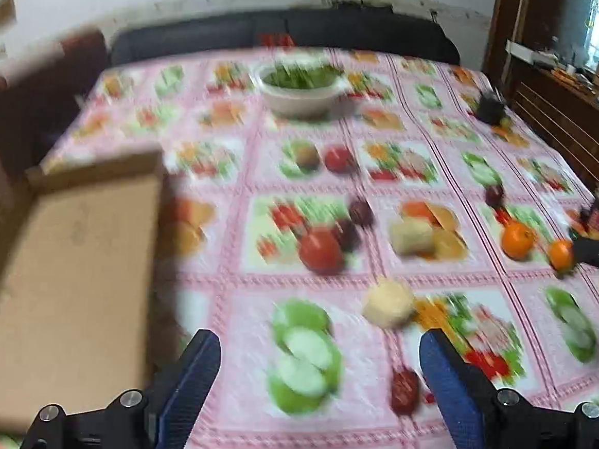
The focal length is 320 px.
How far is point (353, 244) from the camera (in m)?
0.277
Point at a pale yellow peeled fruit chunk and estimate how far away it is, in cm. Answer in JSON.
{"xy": [390, 300], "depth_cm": 20.8}
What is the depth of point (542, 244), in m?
0.292
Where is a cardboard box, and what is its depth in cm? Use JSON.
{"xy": [53, 325], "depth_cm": 18.2}
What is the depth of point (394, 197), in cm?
32.7
